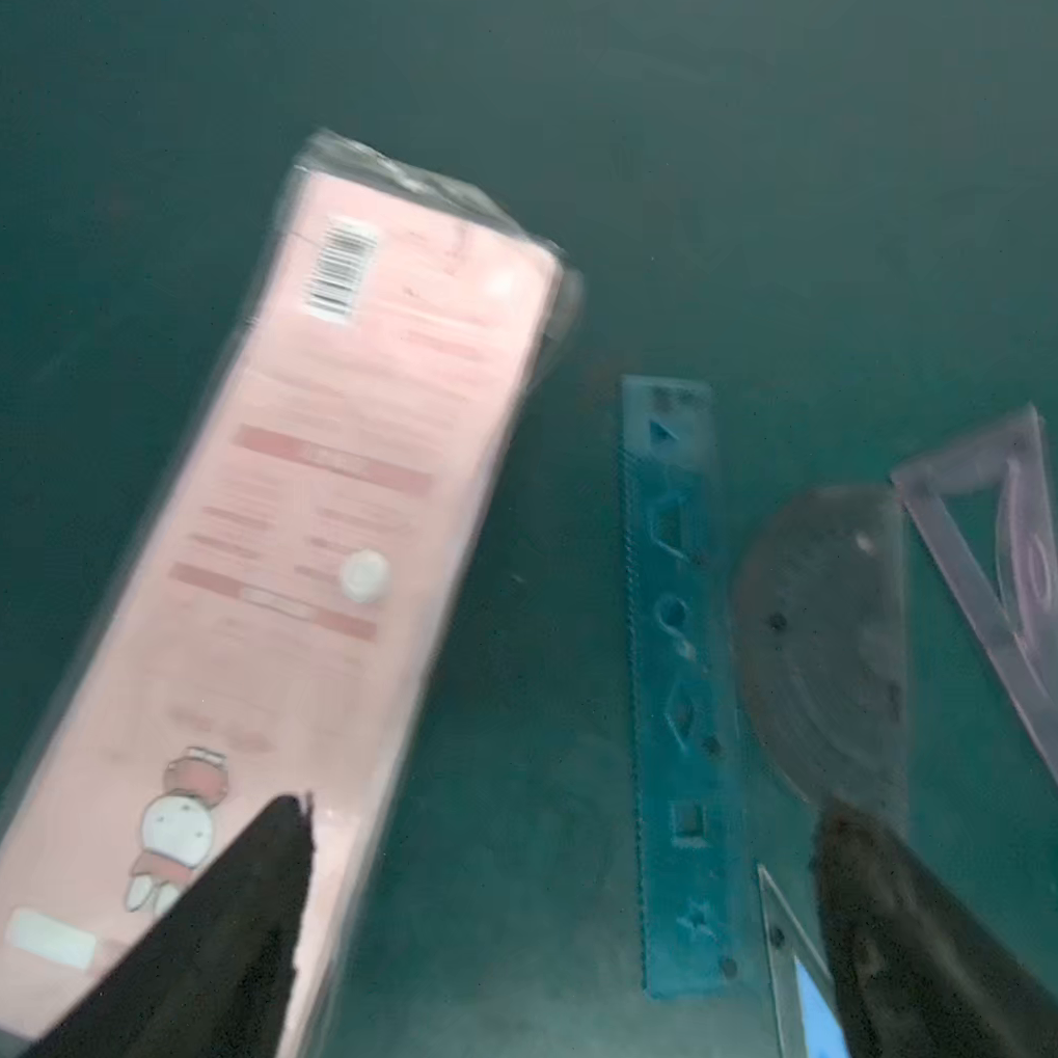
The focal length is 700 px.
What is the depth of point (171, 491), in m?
0.186
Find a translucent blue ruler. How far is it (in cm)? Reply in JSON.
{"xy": [697, 932], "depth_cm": 17.8}
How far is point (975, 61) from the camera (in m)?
0.303
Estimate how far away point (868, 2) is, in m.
0.302
